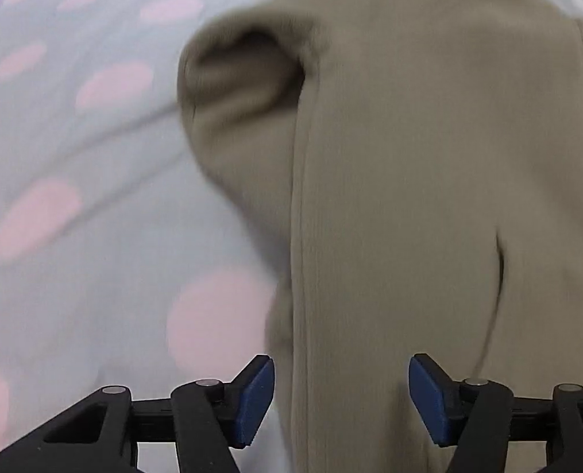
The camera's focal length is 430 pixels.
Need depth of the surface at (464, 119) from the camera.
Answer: 27.1cm
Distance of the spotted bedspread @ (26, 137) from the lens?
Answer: 32.1cm
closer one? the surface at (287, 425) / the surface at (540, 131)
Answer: The surface at (287, 425)
